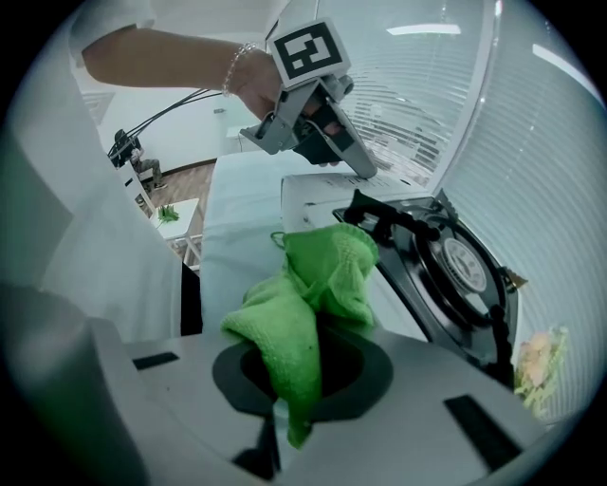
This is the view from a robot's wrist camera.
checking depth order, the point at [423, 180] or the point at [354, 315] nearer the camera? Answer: the point at [354, 315]
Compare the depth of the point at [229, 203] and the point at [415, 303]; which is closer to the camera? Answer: the point at [415, 303]
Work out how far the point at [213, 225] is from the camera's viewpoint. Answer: about 21.1 centimeters
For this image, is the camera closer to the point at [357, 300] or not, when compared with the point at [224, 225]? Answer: yes
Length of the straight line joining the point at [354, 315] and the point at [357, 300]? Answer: about 1.0 centimeters
